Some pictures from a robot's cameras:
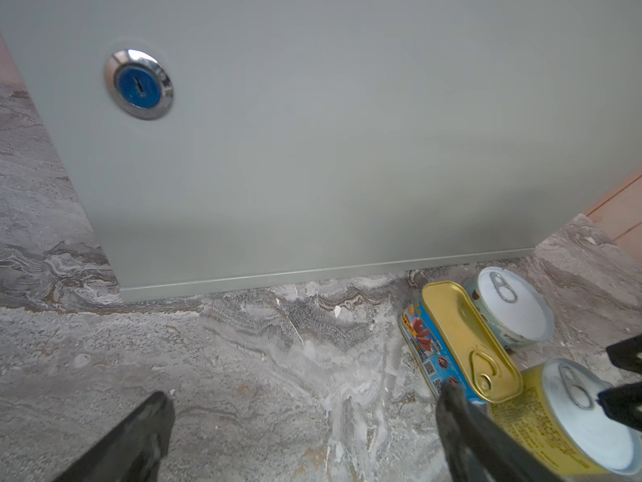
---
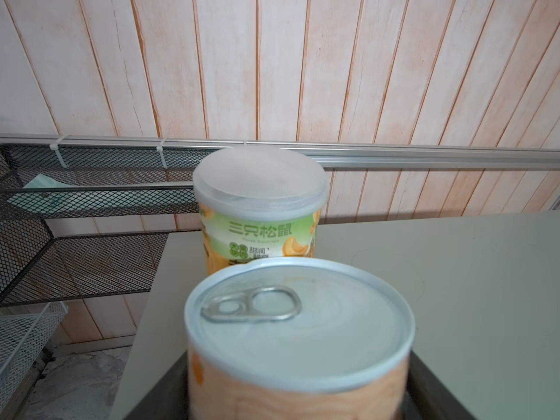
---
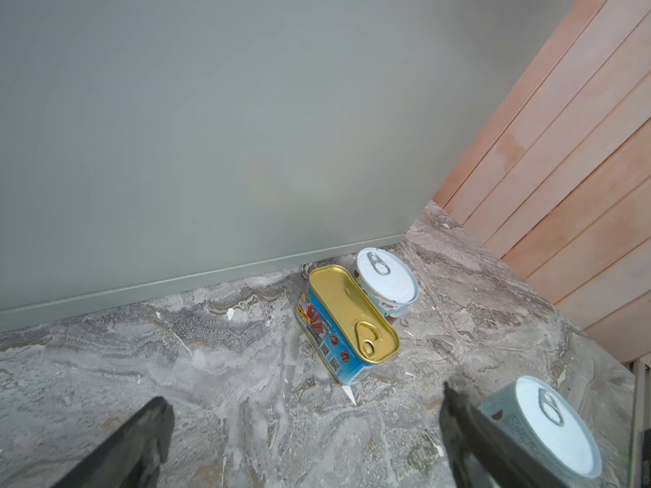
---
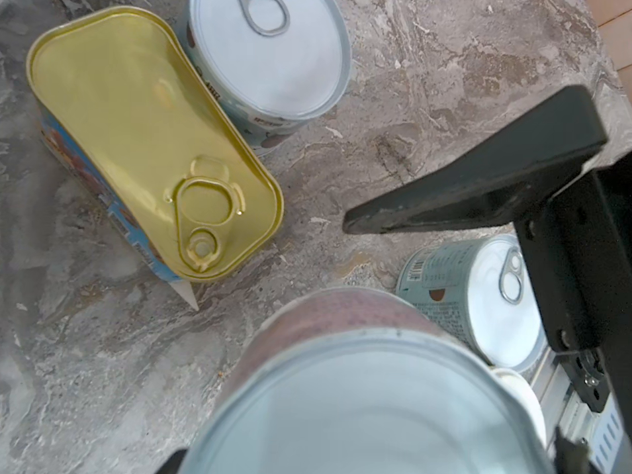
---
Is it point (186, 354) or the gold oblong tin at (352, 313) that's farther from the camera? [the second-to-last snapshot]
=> The gold oblong tin at (352, 313)
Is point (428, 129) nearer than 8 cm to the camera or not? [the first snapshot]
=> No
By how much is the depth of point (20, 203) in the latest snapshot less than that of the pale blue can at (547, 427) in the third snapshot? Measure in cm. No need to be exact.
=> 5 cm
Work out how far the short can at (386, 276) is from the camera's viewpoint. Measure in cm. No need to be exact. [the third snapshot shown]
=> 30 cm
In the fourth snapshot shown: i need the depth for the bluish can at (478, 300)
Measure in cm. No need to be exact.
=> 24 cm
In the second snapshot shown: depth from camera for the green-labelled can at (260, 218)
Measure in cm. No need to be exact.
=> 11 cm
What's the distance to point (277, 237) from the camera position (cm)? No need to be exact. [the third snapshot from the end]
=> 11 cm
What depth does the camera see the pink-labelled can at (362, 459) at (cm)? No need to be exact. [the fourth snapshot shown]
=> 9 cm
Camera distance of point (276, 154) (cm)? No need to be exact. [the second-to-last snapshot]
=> 21 cm
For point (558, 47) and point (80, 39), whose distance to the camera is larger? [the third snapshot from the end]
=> Point (558, 47)
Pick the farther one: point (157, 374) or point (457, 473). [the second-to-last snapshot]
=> Point (157, 374)
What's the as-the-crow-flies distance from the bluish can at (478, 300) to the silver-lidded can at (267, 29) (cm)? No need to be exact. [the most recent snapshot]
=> 17 cm
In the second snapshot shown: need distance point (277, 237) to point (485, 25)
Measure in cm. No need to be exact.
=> 49 cm
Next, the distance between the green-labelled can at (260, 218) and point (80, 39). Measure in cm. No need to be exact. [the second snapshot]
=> 34 cm
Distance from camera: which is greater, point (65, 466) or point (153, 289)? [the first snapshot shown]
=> Point (153, 289)
